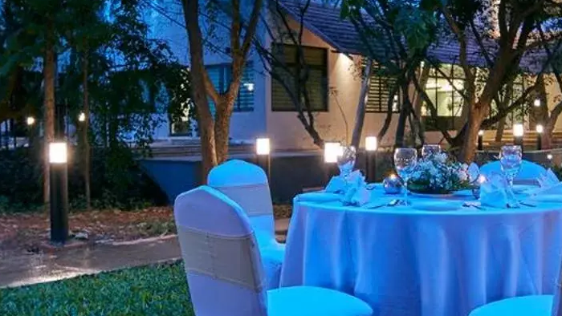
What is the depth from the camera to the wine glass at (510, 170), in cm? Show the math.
Edges: (511, 144), (511, 191)
Physical span across the view ≈ 23.0 cm
Span in pixels = 191 − 144 = 47 px
Focal length ≈ 870 px
Distance = focal length × physical span ÷ span in pixels = 870 × 23.0 ÷ 47 = 425.7 cm
